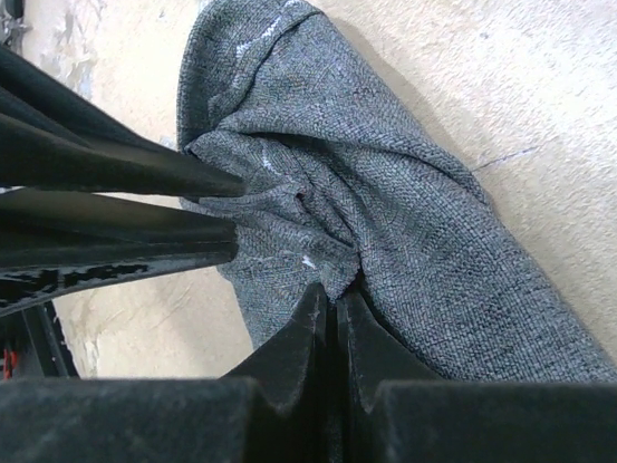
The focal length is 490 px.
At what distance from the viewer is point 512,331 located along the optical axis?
105mm

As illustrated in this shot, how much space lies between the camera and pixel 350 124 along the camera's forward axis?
13.1 cm

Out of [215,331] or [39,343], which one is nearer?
[215,331]

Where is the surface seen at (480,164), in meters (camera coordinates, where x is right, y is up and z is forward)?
(0.046, 0.018, 0.126)

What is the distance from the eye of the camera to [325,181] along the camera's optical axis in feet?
0.460

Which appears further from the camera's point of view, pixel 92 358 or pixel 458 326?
pixel 92 358

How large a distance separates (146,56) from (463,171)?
19.4 cm

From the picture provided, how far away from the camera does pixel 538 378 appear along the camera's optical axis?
0.332ft

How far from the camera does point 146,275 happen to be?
11.0 cm

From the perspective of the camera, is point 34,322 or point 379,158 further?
point 34,322

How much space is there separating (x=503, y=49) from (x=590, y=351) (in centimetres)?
7.6

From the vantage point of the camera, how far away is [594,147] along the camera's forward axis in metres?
0.107

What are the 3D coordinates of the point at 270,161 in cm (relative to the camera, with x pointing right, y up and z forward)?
(-1.1, 2.1, 14.9)

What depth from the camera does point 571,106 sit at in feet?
0.361

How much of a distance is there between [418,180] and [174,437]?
0.100 metres

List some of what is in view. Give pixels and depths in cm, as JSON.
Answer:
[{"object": "napkin", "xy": [381, 206], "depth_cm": 13.2}]

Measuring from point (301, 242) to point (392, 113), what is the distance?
0.147ft

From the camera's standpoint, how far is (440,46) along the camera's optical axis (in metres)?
0.134
